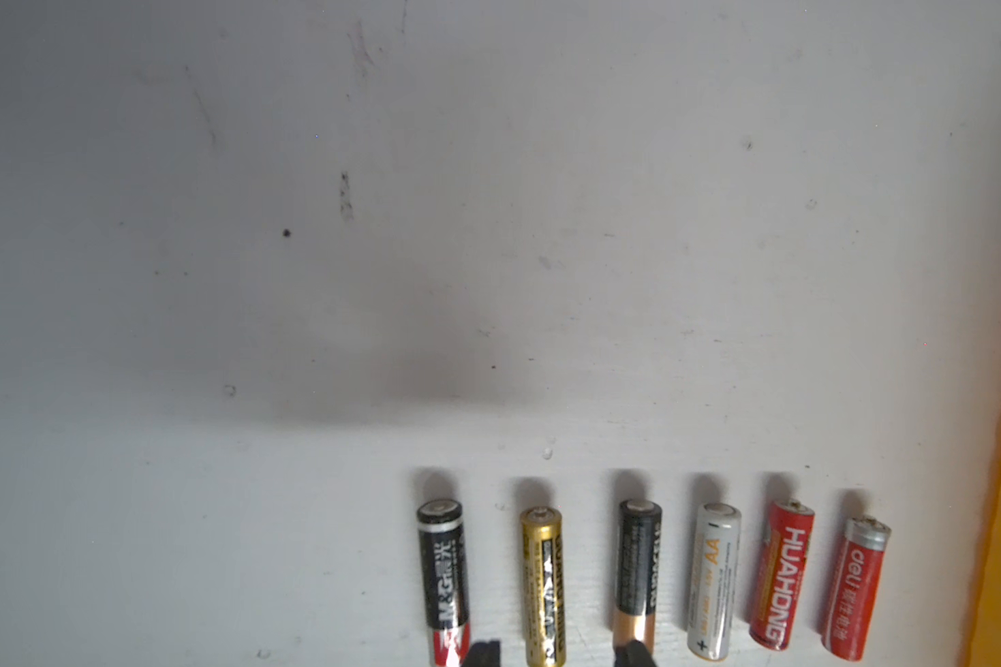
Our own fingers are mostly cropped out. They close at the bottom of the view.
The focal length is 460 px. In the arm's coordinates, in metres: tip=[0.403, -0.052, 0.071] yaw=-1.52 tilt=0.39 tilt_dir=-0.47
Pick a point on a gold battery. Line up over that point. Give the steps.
Gold battery: at (544, 590)
Where the gripper would land: (532, 559)
Offset right in the picture ≈ 0.003 m
Offset up in the picture ≈ -0.010 m
Picture right, in the arm's axes = (cos(yaw), sin(yaw)) = (cos(-1.52), sin(-1.52)) = (0.051, -0.999)
Picture up, in the arm's axes = (-sin(yaw), cos(yaw)) = (0.999, 0.051)
Move = offset right × picture right + offset up × picture up = 0.003 × (0.051, -0.999) + (-0.010) × (0.999, 0.051) = (-0.010, -0.004) m
Goal = tip + move = (0.403, -0.052) + (-0.010, -0.004) = (0.393, -0.056) m
Length of the move = √((-0.010)² + (-0.004)²) = 0.011 m
Lined up before the move (within 0.02 m)? 0.011 < 0.02, so yes
